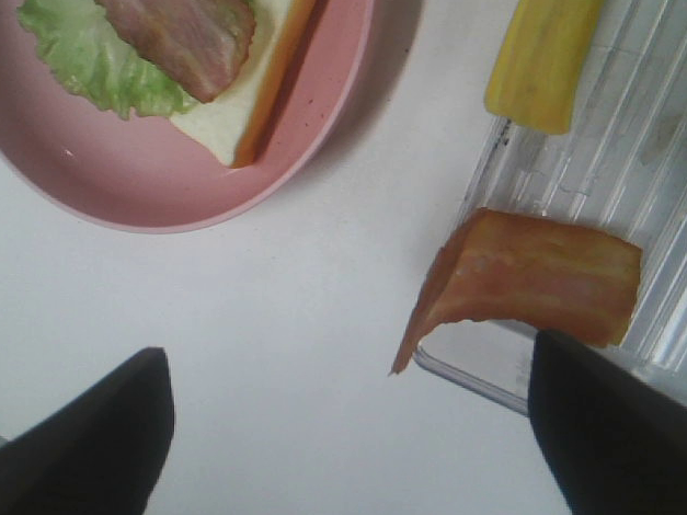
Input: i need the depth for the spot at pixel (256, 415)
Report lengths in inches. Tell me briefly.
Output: 11.1 in.
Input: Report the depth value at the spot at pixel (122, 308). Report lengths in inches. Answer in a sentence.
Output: The camera is 11.5 in from the spot at pixel (122, 308).
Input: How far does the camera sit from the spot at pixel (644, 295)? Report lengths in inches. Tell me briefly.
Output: About 8.4 in.
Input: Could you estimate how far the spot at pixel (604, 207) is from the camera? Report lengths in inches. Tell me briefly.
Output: 8.3 in from the camera.
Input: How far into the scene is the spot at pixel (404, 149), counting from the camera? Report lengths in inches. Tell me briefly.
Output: Roughly 9.0 in from the viewpoint.
